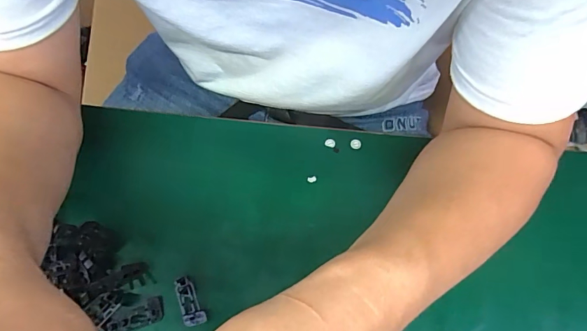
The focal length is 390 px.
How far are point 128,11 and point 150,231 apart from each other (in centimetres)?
34.8

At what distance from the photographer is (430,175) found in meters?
0.272

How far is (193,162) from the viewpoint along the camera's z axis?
1.319 ft

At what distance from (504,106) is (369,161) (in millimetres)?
149

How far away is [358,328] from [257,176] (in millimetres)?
239

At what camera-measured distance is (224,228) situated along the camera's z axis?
14.57 inches

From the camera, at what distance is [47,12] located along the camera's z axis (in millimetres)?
294

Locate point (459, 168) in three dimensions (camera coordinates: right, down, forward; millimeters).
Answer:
(113, 2, 267)

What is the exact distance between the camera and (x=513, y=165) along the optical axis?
0.889 feet

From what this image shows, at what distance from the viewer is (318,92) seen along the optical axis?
1.264ft

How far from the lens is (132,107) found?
54.4 centimetres

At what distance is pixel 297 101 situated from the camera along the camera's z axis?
0.414 m

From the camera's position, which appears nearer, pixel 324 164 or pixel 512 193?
pixel 512 193

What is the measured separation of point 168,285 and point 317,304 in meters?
0.223

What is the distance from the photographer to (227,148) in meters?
0.406

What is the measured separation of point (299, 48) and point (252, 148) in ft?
0.358

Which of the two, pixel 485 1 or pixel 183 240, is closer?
pixel 485 1

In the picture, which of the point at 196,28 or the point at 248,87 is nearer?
the point at 196,28

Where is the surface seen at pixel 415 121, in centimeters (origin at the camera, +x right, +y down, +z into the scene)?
(16.9, -6.1, 54.4)

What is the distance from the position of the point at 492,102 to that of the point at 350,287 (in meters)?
0.180

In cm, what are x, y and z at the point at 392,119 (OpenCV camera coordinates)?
(13.1, -6.1, 52.4)

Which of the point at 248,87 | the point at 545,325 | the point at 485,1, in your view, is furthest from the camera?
the point at 248,87

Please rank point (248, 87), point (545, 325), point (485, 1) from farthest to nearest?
point (248, 87)
point (545, 325)
point (485, 1)
